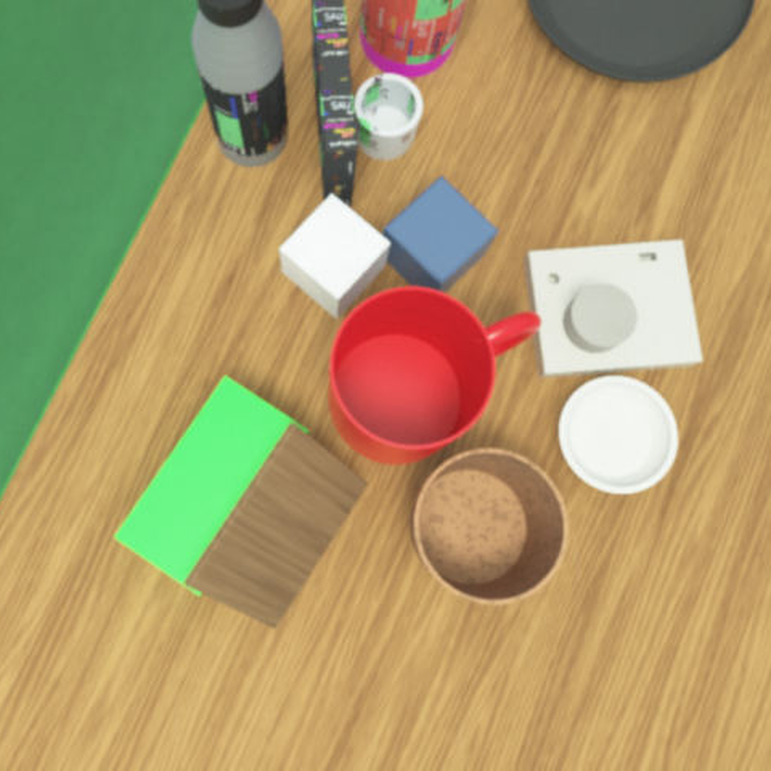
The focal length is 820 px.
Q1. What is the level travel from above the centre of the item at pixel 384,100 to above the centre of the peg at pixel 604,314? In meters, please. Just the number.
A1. 0.168

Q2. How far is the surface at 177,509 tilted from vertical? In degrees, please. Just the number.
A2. 90

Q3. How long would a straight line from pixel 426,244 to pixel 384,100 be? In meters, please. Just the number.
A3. 0.110

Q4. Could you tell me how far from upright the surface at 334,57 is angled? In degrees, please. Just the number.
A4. 90

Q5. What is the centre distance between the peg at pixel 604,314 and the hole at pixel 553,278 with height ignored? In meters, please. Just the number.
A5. 0.034

